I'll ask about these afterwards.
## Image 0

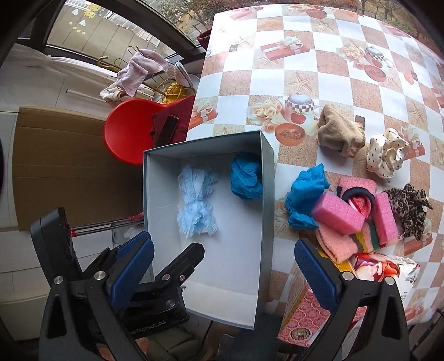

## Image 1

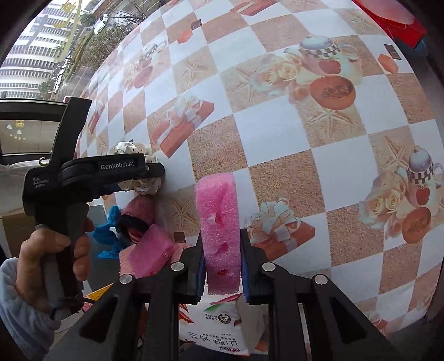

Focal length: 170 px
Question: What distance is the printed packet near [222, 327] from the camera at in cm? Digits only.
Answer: 12.9

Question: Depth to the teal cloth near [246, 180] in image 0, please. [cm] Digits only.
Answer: 22.8

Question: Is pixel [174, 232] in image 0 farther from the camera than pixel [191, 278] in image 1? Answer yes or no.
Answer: yes

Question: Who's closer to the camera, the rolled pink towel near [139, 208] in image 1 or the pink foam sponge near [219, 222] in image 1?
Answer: pink foam sponge

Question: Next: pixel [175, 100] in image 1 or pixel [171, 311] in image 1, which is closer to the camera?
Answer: pixel [171, 311] in image 1

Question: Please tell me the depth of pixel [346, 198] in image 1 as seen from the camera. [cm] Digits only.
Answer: 13.4

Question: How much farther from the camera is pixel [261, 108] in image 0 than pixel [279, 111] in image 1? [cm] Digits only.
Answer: 12.8

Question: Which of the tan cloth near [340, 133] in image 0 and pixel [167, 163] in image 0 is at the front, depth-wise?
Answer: tan cloth near [340, 133] in image 0

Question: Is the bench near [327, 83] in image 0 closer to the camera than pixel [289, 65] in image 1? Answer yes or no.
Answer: no

